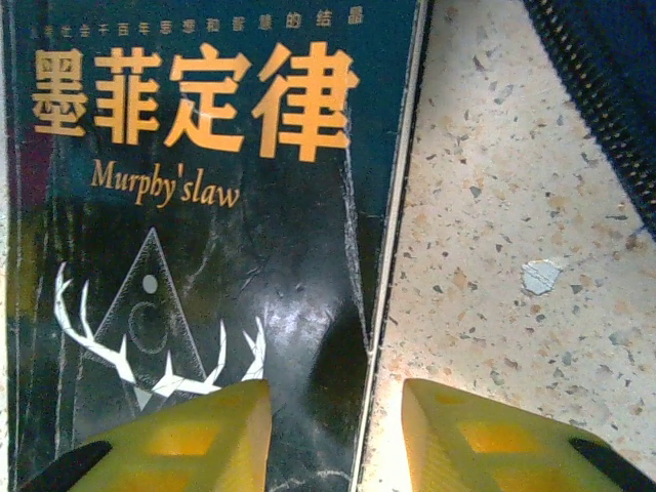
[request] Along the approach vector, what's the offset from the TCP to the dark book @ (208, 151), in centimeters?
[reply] Approximately 5 cm.
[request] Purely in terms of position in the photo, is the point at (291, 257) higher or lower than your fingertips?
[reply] In the photo, the point at (291, 257) appears higher than the fingertips.
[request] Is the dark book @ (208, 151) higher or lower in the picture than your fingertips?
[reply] In the picture, the dark book @ (208, 151) appears higher than the fingertips.
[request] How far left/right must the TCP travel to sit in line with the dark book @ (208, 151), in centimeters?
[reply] Probably 4 cm left.
